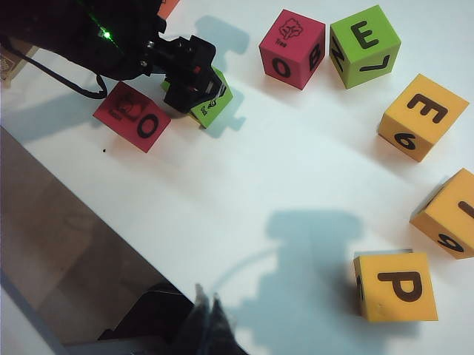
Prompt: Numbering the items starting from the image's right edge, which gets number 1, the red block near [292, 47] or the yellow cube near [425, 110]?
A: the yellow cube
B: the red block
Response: A

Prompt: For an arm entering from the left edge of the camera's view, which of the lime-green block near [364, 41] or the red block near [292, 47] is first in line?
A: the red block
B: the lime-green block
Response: A

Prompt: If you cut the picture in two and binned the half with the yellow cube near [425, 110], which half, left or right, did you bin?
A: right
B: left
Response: A

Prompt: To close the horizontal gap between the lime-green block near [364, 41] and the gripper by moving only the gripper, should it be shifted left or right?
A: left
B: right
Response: B

